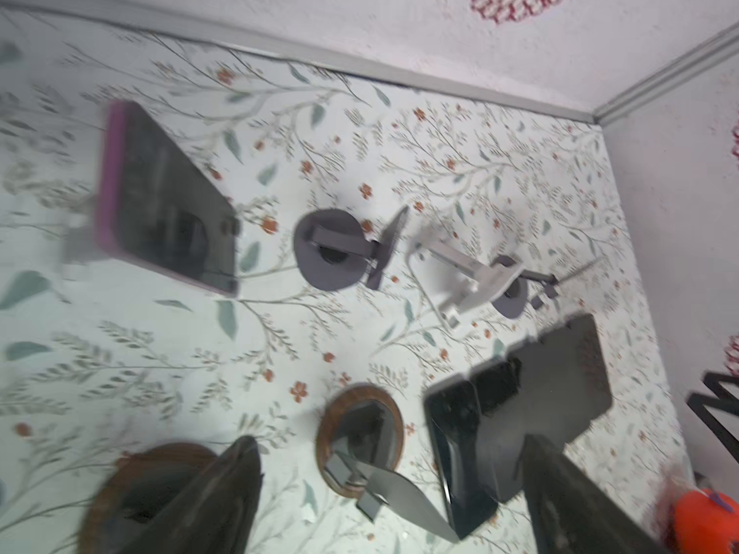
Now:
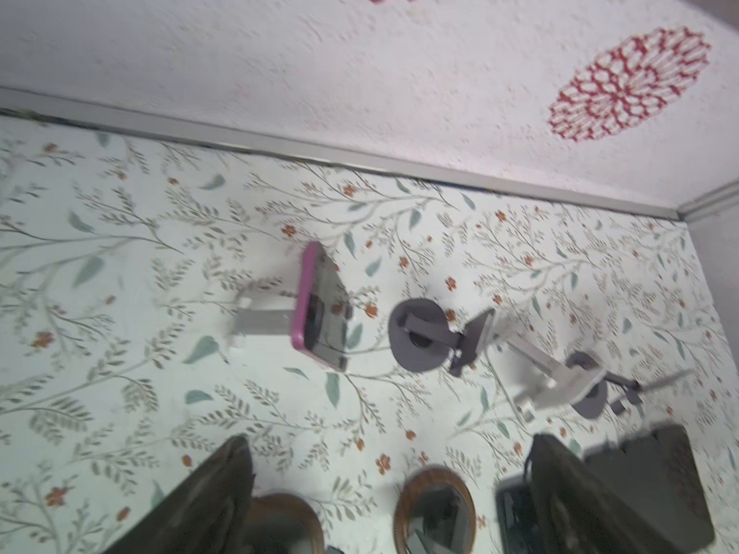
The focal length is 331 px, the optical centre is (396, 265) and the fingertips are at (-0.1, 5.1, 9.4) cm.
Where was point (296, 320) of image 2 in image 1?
[102, 211]
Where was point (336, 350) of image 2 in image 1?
[226, 275]
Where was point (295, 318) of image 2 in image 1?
[101, 209]
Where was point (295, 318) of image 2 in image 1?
[100, 209]
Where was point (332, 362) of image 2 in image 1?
[219, 287]
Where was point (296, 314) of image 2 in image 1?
[100, 203]
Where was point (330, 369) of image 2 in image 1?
[219, 296]
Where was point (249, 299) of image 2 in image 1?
[83, 216]
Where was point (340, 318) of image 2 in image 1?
[228, 237]
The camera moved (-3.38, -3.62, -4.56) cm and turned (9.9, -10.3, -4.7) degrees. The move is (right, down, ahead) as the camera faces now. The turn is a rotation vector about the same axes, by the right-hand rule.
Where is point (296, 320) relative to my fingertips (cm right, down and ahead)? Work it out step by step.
Match in image 1: (102, 211)
Lens distortion: small
Corrected for the turn = (102, 211) rotated by (-9.9, 10.3, 4.7) degrees = (201, 253)
Shift in x = 201 - 296 = -95 px
Pixels from centre = 201 - 396 = -195 px
Depth = (focal length * move right - pixels from centre * move ahead) / shift = (331 * (-3.38) - (-195) * (-4.56)) / (-95) = (-1118.78 - 889.2) / (-95) = -2007.98 / (-95) = 21.1 cm
Right of the camera ~ -6.4 cm
Down from the camera ~ 3.3 cm
From the fingertips = (right, down, depth) - fingertips = (-6.4, 3.3, 21.1) - (-0.1, 5.1, 9.4) = (-6.3, -1.8, 11.7) cm
Between the fingers? no
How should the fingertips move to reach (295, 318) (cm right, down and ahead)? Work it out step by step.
Match in image 1: (101, 209)
Lens distortion: small
Corrected for the turn = (101, 209) rotated by (-9.9, 10.3, 4.7) degrees = (200, 252)
Shift in x = 200 - 295 = -95 px
Pixels from centre = 200 - 396 = -196 px
Depth = (focal length * move right - pixels from centre * move ahead) / shift = (331 * (-3.38) - (-196) * (-4.56)) / (-95) = (-1118.78 - 893.76) / (-95) = -2012.54 / (-95) = 21.2 cm
Right of the camera ~ -6.4 cm
Down from the camera ~ 3.2 cm
From the fingertips = (right, down, depth) - fingertips = (-6.4, 3.2, 21.2) - (-0.1, 5.1, 9.4) = (-6.3, -1.9, 11.8) cm
Between the fingers? no
